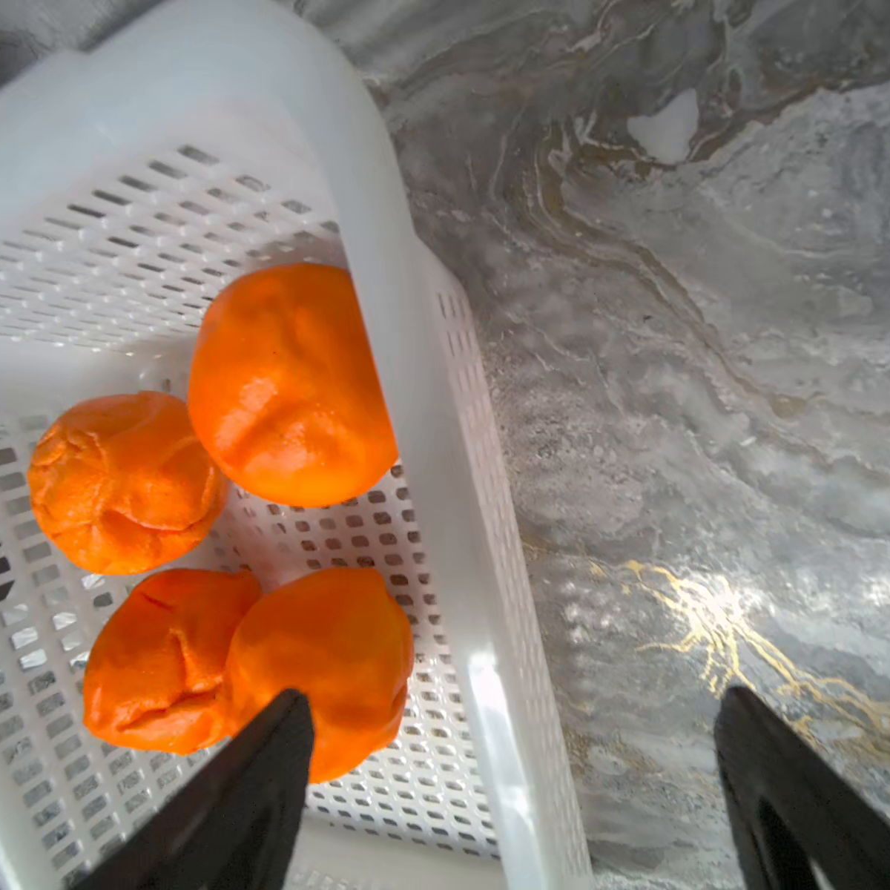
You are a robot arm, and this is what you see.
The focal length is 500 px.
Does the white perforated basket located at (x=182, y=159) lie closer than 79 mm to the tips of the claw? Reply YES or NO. NO.
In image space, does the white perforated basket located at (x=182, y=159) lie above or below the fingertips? Above.
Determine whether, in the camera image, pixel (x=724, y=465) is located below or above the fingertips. Above.
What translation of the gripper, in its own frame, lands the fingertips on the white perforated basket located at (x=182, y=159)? Left by 75 mm, up by 90 mm, forward by 59 mm.
